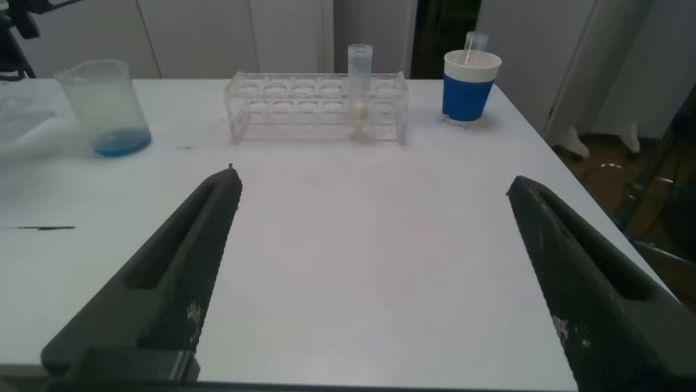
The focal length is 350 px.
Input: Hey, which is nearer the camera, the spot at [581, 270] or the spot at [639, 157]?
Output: The spot at [581, 270].
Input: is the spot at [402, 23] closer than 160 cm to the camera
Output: Yes.
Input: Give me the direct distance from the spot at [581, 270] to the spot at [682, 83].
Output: 218.0 cm.
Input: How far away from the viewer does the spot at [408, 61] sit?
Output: 119.5 cm.
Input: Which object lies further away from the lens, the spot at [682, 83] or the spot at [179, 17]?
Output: The spot at [682, 83].
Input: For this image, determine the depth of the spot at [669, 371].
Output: 6.0 cm.
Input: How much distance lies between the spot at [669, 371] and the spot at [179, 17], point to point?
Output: 153.4 cm.
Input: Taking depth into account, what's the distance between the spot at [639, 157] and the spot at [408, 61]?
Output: 132.7 cm.
